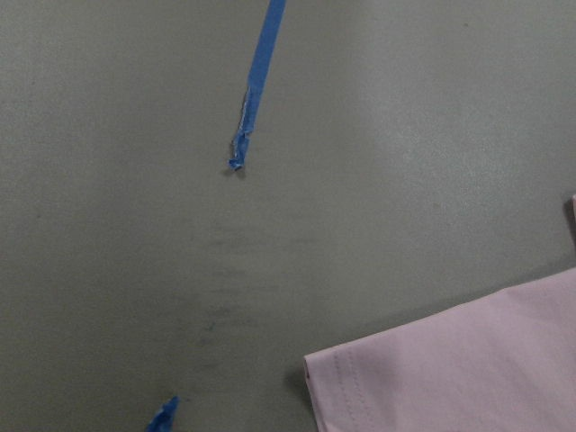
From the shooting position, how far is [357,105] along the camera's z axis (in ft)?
0.778

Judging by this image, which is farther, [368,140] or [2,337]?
[368,140]

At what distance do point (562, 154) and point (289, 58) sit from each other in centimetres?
16.5

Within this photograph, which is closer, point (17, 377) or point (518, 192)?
point (17, 377)

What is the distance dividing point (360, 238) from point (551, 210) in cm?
10.6

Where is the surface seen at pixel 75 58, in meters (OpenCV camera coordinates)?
(-0.120, -0.089, 0.234)

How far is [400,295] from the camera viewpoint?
19.5 cm

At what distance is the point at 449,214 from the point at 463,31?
13.3 centimetres

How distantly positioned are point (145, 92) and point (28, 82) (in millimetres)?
63

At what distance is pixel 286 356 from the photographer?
18.0cm

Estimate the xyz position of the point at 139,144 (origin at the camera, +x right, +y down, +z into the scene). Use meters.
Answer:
(-0.076, -0.038, 0.216)

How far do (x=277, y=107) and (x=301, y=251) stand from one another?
0.277 feet

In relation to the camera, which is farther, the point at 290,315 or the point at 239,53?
the point at 239,53

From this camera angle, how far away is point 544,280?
20.3 cm

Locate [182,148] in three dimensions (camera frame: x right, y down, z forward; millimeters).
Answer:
(-55, -36, 217)

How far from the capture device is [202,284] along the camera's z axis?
0.190m

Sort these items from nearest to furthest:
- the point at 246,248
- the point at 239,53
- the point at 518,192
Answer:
the point at 246,248 < the point at 518,192 < the point at 239,53

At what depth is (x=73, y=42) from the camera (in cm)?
23.8

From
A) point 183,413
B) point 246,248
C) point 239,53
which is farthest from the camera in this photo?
point 239,53

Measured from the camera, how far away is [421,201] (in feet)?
0.709

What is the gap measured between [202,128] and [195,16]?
0.267 feet

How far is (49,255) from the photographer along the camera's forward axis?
0.189 metres

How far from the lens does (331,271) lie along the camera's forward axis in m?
0.197
